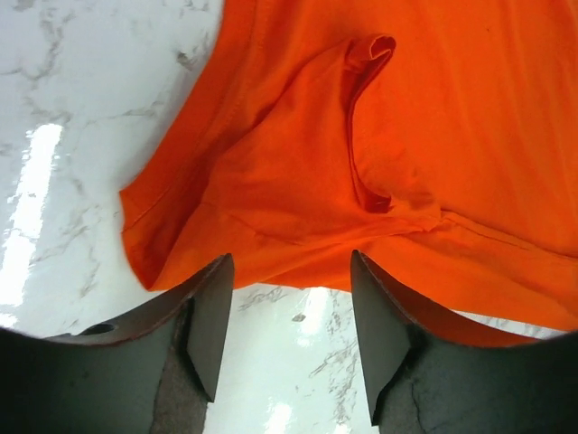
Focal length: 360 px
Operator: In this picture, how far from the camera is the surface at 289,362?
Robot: Depth: 10.8 inches.
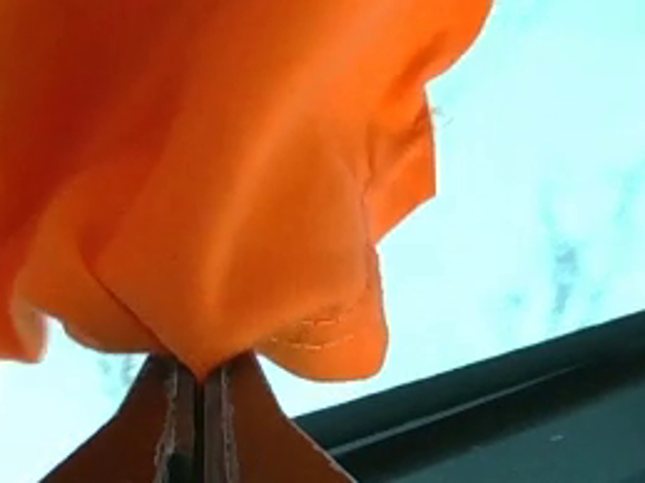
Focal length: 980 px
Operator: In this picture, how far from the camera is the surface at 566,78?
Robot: Depth: 11.2 inches.
